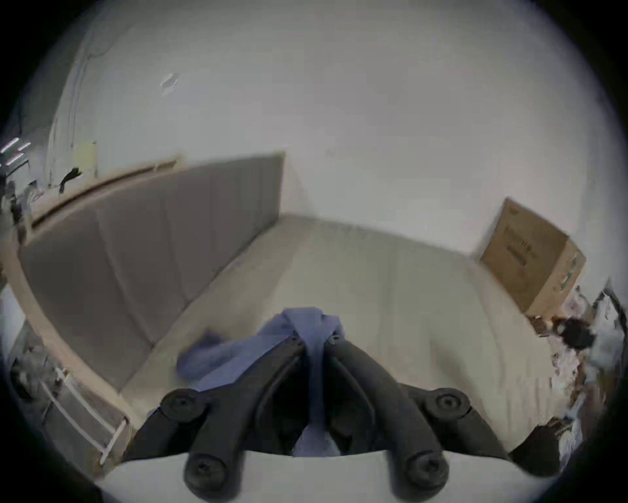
- So how far is the spot at pixel [386, 315] from the spot at pixel [332, 225], in centimeters?
- 65.0 cm.
- Can you tell how far the spot at pixel [242, 323] is from the camera, in centimeters?
- 43.3 cm.
- From this vantage point, how far off is the spot at pixel [183, 364], in centimeters?
- 28.8 cm.
